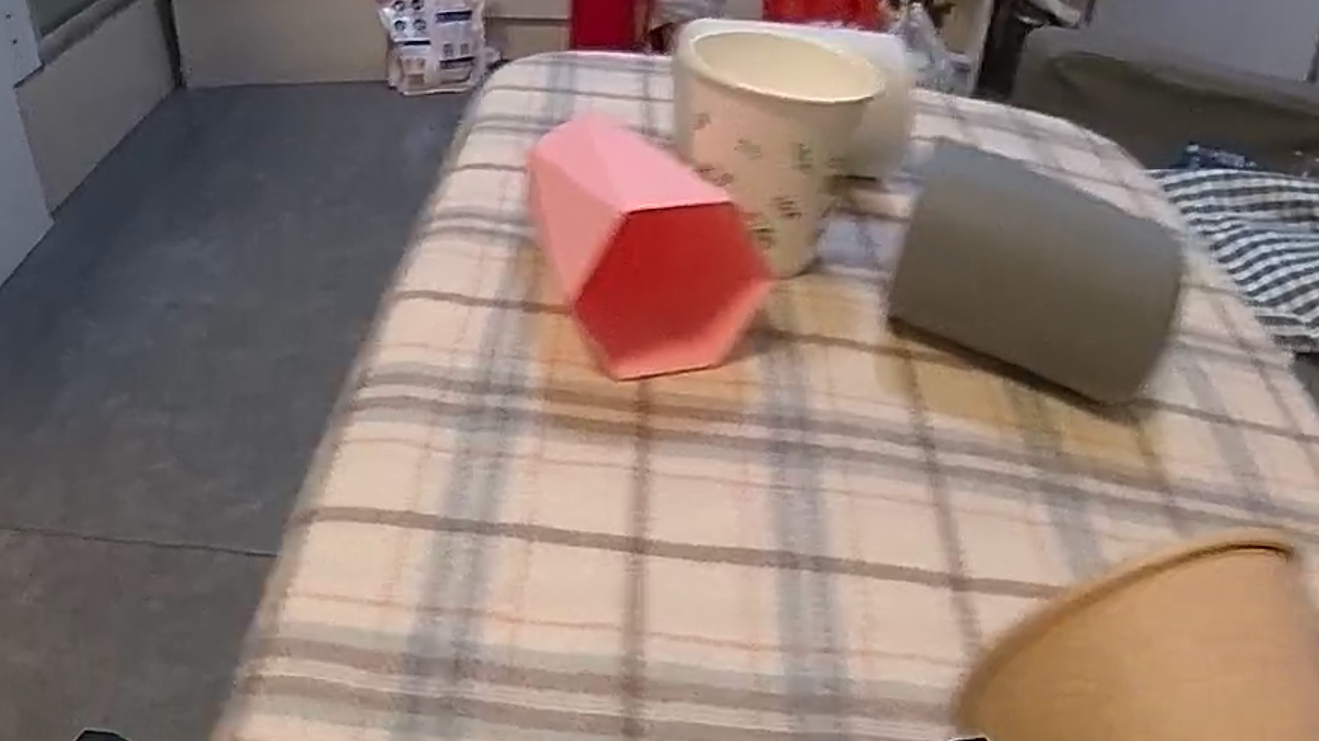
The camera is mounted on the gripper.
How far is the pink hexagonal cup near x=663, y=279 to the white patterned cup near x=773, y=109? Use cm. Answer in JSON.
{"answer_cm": 7.8}
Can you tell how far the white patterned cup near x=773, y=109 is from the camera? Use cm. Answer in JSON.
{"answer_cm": 29.4}
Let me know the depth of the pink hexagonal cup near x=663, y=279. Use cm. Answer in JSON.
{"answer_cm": 28.1}
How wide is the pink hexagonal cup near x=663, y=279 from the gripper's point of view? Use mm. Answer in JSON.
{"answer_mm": 58}
